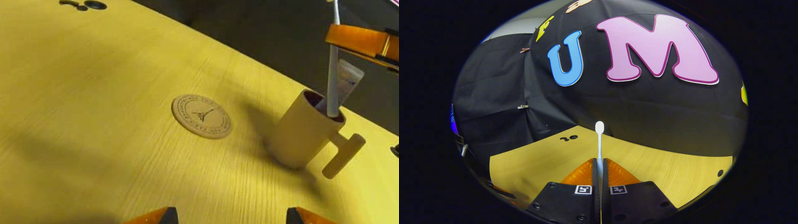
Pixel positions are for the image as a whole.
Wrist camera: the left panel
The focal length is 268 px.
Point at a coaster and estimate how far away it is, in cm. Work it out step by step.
Pixel: (202, 117)
Edge pixels: (173, 101), (230, 130)
Size in the image = √((230 - 173)² + (130 - 101)²) = 64 px
True size ≈ 9.2 cm
Depth = focal length × true size / size in the image = 268 × 9.2 / 64 = 38.5 cm
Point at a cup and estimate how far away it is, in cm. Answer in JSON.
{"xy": [304, 141], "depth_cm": 34.0}
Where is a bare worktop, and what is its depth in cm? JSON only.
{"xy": [21, 120], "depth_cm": 19.7}
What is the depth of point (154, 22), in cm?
57.9
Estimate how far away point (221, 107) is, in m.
0.41
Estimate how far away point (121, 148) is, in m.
0.25
